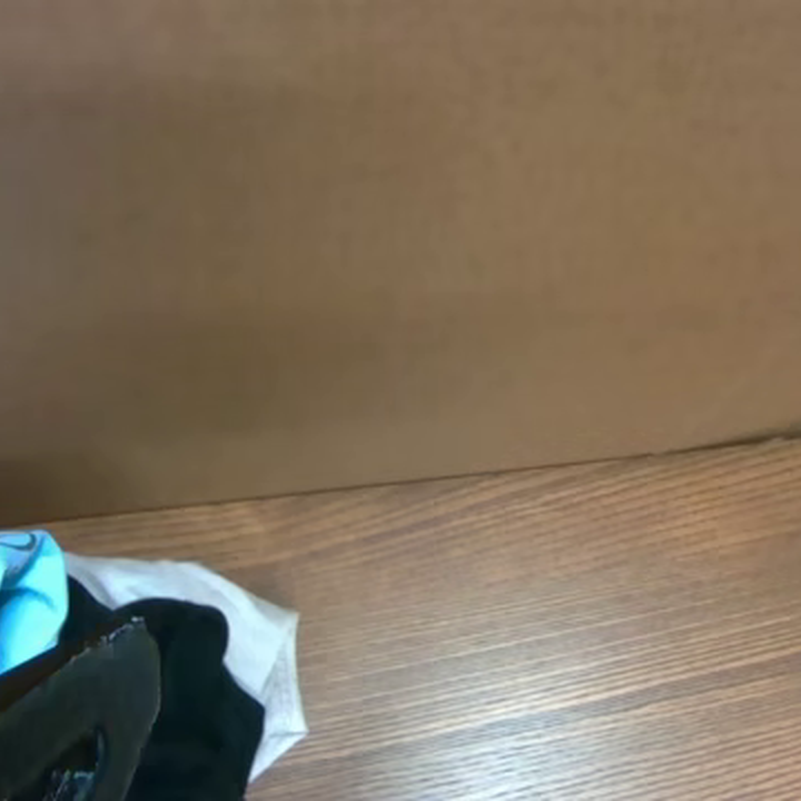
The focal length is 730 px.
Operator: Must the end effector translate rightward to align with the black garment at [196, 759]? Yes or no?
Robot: No.
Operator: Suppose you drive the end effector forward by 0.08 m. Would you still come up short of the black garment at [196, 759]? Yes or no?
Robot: Yes.
